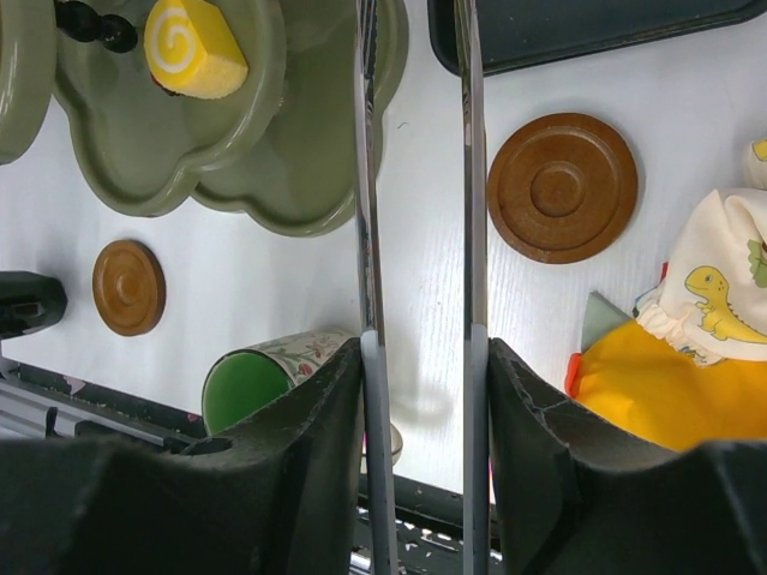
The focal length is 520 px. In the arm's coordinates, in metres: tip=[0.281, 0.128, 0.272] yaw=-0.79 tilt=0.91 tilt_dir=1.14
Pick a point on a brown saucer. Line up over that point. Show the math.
Brown saucer: at (562, 190)
Where the gripper would land: (575, 292)
Gap right in the picture ≈ -0.010 m
Gap up in the picture ≈ 0.076 m
Picture right, in the arm's axes = (cos(yaw), sin(yaw)) = (cos(-0.79), sin(-0.79)) = (0.704, -0.710)
Picture up, in the arm's axes = (-sin(yaw), cos(yaw)) = (0.710, 0.704)
Move = gap right × picture right + gap up × picture up = -0.010 × (0.704, -0.710) + 0.076 × (0.710, 0.704) = (0.047, 0.061) m
Target = tip + move = (0.281, 0.128) + (0.047, 0.061) = (0.328, 0.189) m
Distance to move = √(0.047² + 0.061²) = 0.077 m
Lined up before moving (within 0.02 m)? 0.077 ≥ 0.02, so no
